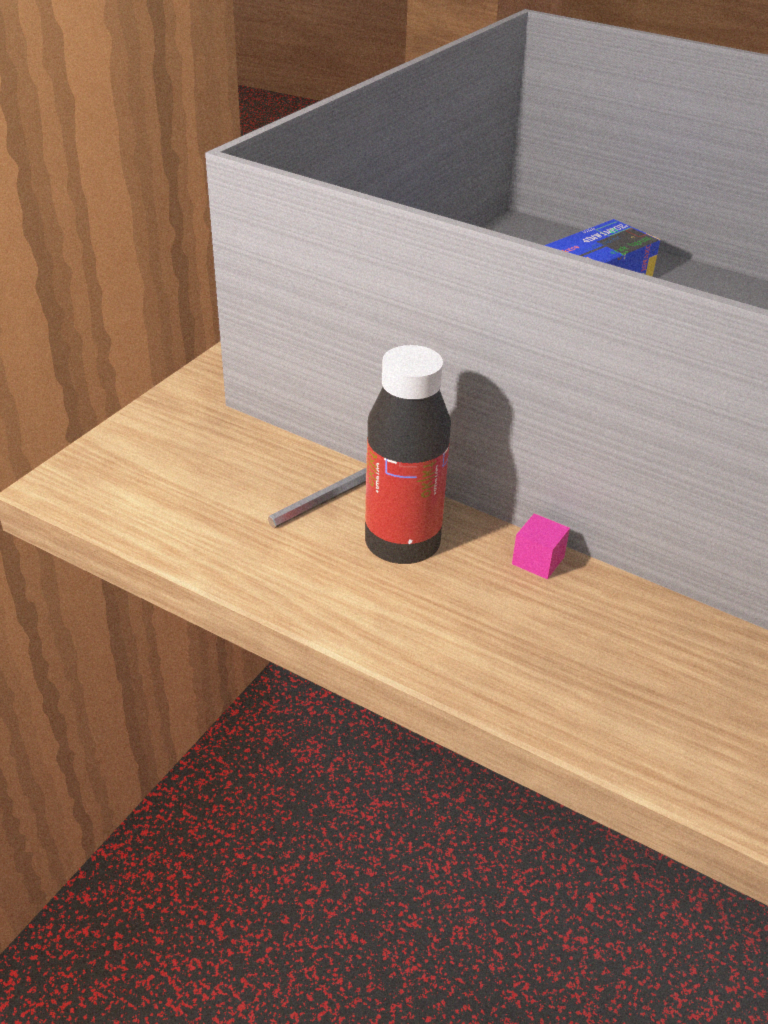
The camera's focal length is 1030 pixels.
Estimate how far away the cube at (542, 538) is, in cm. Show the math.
Physical size ≈ 3.0 cm
Edge pixels: (529, 571), (550, 520)
Size in the image = √((550 − 529)² + (571 − 520)²) = 55 px
Distance from the camera = focal length × physical size / size in the image = 1030 × 3.0 / 55 = 56.2 cm
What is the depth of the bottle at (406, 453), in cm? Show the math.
Physical size ≈ 4.2 cm
Edge pixels: (367, 451), (447, 457)
Size in the image = √((447 − 367)² + (457 − 451)²) = 80 px
Distance from the camera = focal length × physical size / size in the image = 1030 × 4.2 / 80 = 54.1 cm
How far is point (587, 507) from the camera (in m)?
0.561
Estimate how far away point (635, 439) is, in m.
0.521
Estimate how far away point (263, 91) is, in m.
4.045
